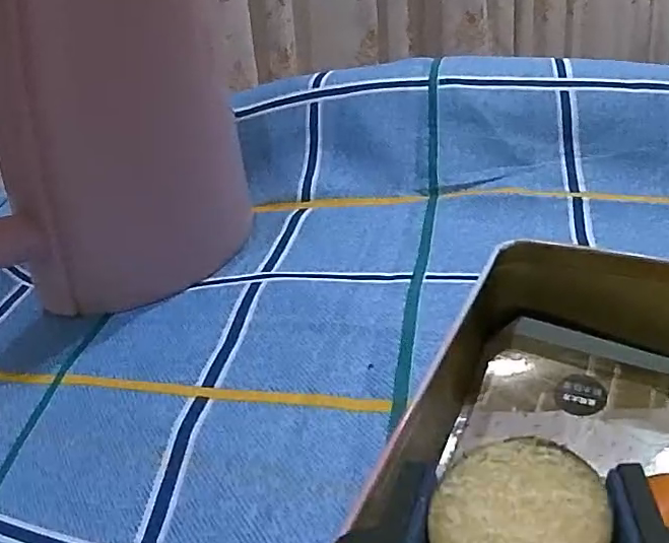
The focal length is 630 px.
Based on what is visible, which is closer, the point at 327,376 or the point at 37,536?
the point at 37,536

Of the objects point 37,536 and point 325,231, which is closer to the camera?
point 37,536

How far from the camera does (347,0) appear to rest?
114.6cm

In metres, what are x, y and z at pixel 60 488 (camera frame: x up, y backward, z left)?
(-0.074, -0.204, 0.105)

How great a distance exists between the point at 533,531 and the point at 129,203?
0.242m

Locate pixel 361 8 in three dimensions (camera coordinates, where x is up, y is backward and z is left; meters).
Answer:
(0.515, -1.158, -0.029)

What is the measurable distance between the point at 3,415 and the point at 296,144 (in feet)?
0.775

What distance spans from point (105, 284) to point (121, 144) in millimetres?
68

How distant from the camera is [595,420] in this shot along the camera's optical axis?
7.55 inches

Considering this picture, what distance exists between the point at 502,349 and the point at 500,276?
0.029m

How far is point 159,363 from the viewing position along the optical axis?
0.846 feet

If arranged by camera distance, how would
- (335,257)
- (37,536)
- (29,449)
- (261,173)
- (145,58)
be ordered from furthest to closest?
(261,173)
(335,257)
(145,58)
(29,449)
(37,536)

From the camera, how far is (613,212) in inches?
12.02

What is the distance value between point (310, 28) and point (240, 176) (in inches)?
36.10

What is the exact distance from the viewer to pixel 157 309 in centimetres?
29.6

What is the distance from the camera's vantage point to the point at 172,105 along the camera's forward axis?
281 millimetres

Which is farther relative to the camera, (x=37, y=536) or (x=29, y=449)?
(x=29, y=449)

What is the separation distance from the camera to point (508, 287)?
0.217m

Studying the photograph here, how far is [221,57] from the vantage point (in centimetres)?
30.9

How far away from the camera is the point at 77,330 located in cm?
29.2

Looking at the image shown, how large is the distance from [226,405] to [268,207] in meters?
0.168

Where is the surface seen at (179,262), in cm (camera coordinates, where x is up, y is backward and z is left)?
(0.5, -30.6, 7.8)

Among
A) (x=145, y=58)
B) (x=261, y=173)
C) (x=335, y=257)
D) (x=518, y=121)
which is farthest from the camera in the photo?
(x=261, y=173)
